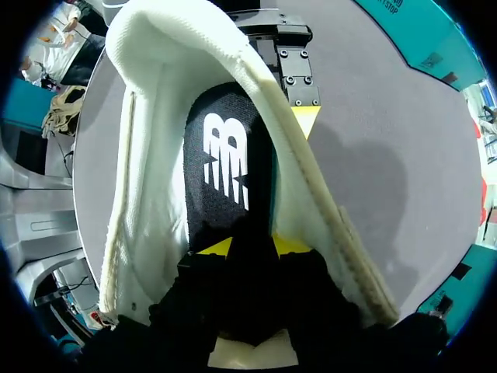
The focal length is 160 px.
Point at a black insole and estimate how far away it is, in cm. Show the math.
Position in the image: (228, 145)
Endpoints: (184, 169), (272, 163)
Span in the image = sqrt((272 - 184)**2 + (169 - 163)**2) = 88 px
Real span ~ 6.4 cm
Depth = focal length * real span / span in the image = 160 * 6.4 / 88 = 11.6 cm
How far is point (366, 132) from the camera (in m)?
0.12
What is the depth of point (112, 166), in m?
0.16
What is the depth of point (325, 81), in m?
0.13
